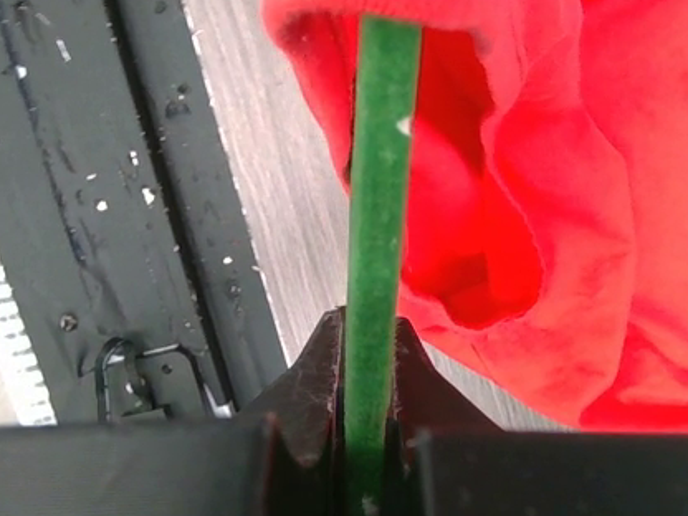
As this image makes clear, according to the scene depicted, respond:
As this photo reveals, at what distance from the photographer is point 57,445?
35 mm

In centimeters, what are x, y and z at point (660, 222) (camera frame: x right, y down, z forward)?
(18.0, -2.0, 35.5)

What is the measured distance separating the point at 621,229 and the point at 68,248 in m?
0.312

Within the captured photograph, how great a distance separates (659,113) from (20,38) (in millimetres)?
359

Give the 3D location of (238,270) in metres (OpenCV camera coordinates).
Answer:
(-0.063, 0.007, 0.395)

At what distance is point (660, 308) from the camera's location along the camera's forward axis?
362 millimetres

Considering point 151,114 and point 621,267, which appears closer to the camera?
point 621,267

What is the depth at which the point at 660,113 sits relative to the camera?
0.346 m

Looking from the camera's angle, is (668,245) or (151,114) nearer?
(668,245)

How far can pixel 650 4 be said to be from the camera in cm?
33.2

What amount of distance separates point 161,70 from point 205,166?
0.060 m

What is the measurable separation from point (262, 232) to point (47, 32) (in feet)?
0.537

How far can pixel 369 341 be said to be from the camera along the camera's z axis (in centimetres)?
8.0

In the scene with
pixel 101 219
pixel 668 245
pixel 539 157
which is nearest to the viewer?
pixel 539 157

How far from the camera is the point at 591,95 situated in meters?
0.348

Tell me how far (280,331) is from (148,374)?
0.083 meters

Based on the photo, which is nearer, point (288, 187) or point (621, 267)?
point (621, 267)

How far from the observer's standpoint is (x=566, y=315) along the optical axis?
1.126 ft

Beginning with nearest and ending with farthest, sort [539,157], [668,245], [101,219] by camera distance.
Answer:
[539,157]
[668,245]
[101,219]

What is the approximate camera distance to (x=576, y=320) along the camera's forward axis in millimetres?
344

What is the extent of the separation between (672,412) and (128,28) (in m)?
0.383

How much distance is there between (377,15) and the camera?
64 millimetres

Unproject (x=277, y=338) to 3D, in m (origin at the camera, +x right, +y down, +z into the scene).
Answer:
(-0.040, 0.049, 0.399)
